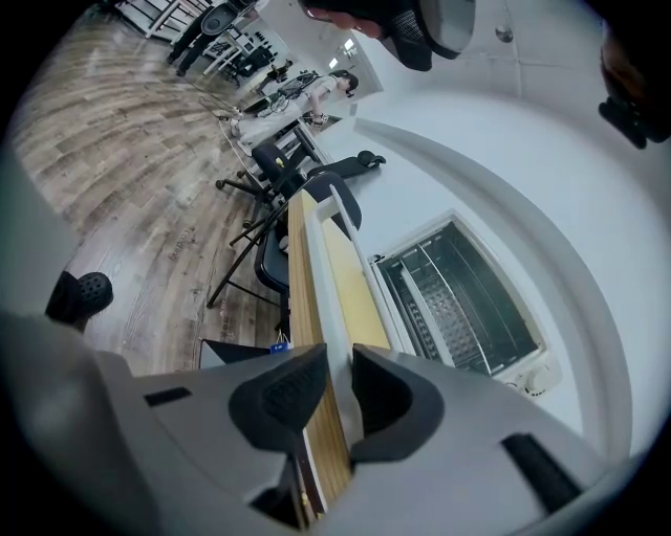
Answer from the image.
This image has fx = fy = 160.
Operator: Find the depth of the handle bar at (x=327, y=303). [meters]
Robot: 0.129 m
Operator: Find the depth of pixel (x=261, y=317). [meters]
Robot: 0.836 m
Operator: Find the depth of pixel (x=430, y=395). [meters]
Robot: 0.046 m
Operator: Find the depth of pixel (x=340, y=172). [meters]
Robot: 1.122 m
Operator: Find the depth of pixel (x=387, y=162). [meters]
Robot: 1.212 m
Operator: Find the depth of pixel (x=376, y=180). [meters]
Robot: 1.170 m
